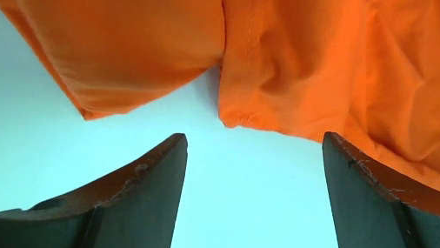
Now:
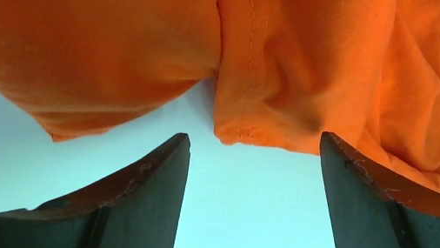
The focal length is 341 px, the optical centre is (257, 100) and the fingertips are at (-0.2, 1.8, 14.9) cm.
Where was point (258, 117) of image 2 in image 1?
[255, 102]
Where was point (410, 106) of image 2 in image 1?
[393, 99]
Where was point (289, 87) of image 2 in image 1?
[280, 72]
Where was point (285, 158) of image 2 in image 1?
[281, 140]
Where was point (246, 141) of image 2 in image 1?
[246, 124]
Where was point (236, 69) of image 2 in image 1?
[237, 59]
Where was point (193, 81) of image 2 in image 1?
[201, 69]
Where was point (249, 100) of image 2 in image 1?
[247, 86]
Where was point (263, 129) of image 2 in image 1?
[260, 113]
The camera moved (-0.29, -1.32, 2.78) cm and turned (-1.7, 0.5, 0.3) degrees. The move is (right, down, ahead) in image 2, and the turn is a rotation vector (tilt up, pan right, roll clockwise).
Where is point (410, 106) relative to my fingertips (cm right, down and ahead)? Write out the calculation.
In image 1: (393, 99)
Lens distortion: small, but the point shifts too little to triangulate reliably
Estimated depth ≈ 22.8 cm
Right of the camera = (x − centre x) × depth / focal length = (410 − 257) × 22.8 / 341 = 10.2 cm
Down from the camera = (y − centre y) × depth / focal length = (106 − 100) × 22.8 / 341 = 0.4 cm
From the fingertips = (right, down, depth) − fingertips = (10.2, 0.4, 22.8) − (-0.2, 1.8, 14.9) = (10.4, -1.4, 7.9) cm
Between the fingers? no
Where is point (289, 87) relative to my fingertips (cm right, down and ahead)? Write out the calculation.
In image 1: (280, 72)
Lens distortion: small
Without the rotation = (280, 72) rotated by (1.7, -0.5, -0.3) degrees = (277, 62)
Parallax in y = 62 − 87 = -25 px
Pixels from centre = 62 − 100 = -38 px
Depth = (focal length × move down − pixels from centre × move ahead) / parallax = (341 × (-1.32) − (-38) × 2.78) / (-25) = (-450.12 − (-105.64)) / (-25) = -344.48 / (-25) = 13.8 cm
Right of the camera = (x − centre x) × depth / focal length = (289 − 257) × 13.8 / 341 = 1.3 cm
Down from the camera = (y − centre y) × depth / focal length = (87 − 100) × 13.8 / 341 = -0.5 cm
From the fingertips = (right, down, depth) − fingertips = (1.3, -0.5, 13.8) − (-0.2, 1.8, 14.9) = (1.5, -2.3, -1.1) cm
Between the fingers? no
